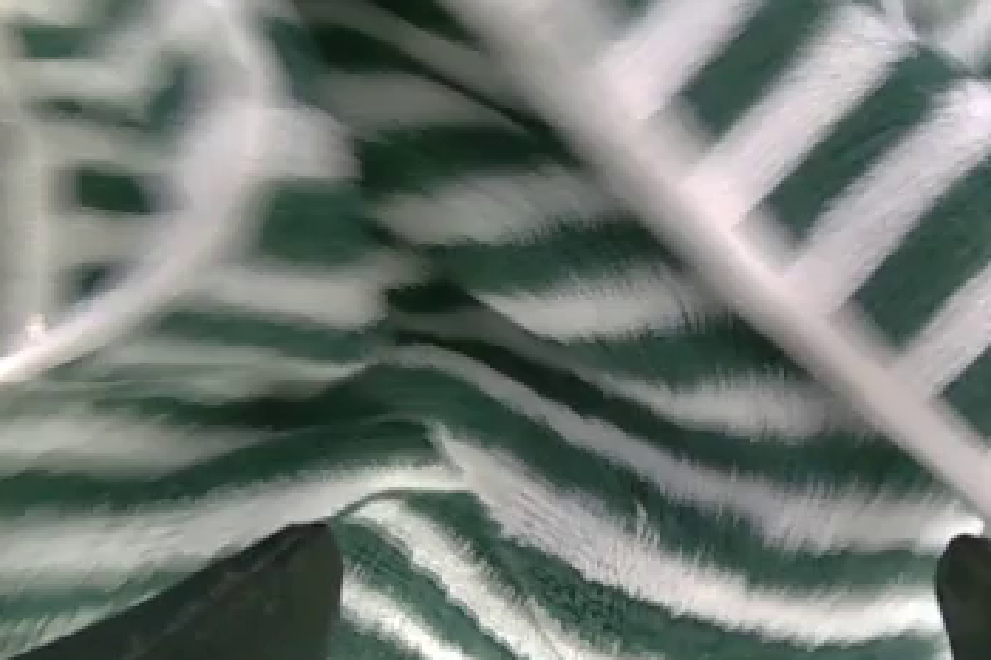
How far do I shift left or right to line up with the towel at (689,18), in centimeters?

right by 0.6 centimeters

find the forward offset of the towel at (689,18) from the fingertips along the approach axis
[centimeters]

4.9 centimeters

